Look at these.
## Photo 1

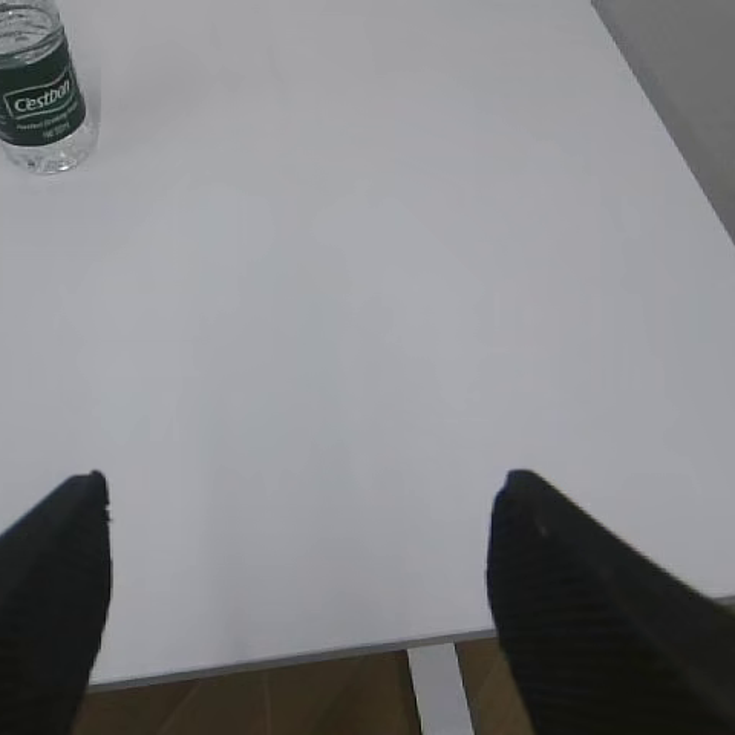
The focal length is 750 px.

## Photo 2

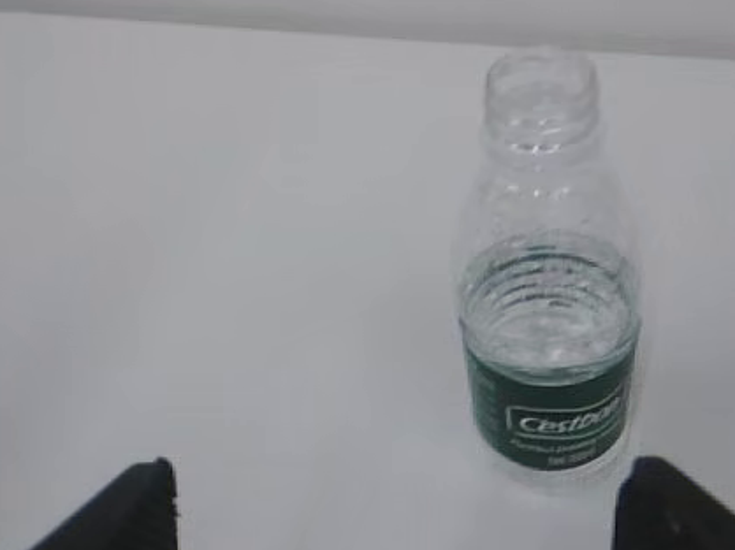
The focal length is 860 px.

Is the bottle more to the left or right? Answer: right
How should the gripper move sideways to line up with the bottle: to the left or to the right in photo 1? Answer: left
